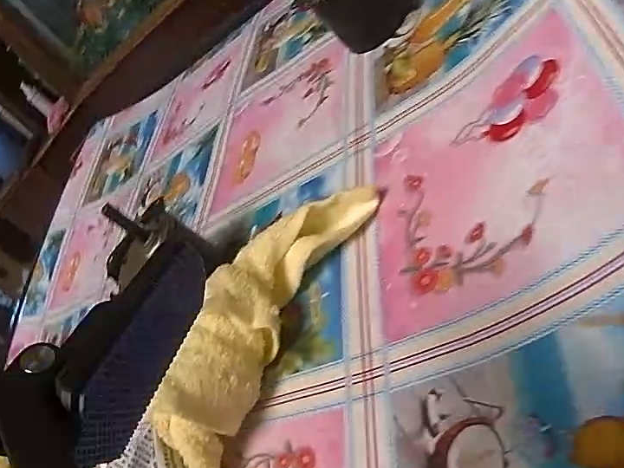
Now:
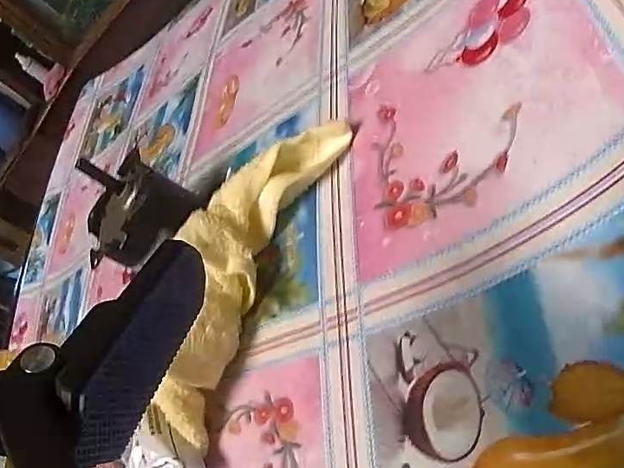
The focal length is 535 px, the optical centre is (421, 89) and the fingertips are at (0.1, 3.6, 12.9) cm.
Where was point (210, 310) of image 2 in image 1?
[234, 360]
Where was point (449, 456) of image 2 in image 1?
out of view
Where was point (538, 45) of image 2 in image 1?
[564, 126]
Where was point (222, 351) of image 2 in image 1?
[243, 400]
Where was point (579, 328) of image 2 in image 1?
[599, 386]
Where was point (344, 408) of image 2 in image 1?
[368, 458]
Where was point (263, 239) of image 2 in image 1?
[287, 296]
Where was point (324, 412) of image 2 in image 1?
[348, 462]
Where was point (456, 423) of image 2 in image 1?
out of view
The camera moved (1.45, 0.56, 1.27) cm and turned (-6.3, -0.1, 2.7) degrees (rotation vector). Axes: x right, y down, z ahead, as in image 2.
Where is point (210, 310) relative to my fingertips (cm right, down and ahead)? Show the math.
Match in image 1: (234, 360)
Lens distortion: significant, but it mostly cancels in the depth
Without the rotation = (234, 360) rotated by (6.3, 0.1, -2.7) degrees = (255, 297)
Parallax in x = 255 - 210 = 45 px
Pixels from centre = 255 - 421 = -166 px
Depth = (focal length * move right - pixels from centre * move ahead) / parallax = (535 * 1.45 - (-166) * 1.27) / 45 = (775.75 - (-210.82)) / 45 = 986.57 / 45 = 21.9 cm
Right of the camera: about -9.8 cm
Down from the camera: about 10.2 cm
From the fingertips = (right, down, depth) - fingertips = (-9.8, 10.2, 21.9) - (0.1, 3.6, 12.9) = (-9.9, 6.6, 9.0) cm
Between the fingers? no
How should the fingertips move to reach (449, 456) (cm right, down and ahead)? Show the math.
Match in image 1: out of view, so can't triangulate
Depth: about 13.6 cm
Right of the camera: about 0.9 cm
Down from the camera: about 11.3 cm
From the fingertips = (right, down, depth) - fingertips = (0.9, 11.3, 13.6) - (0.1, 3.6, 12.9) = (0.8, 7.7, 0.7) cm
Between the fingers? no
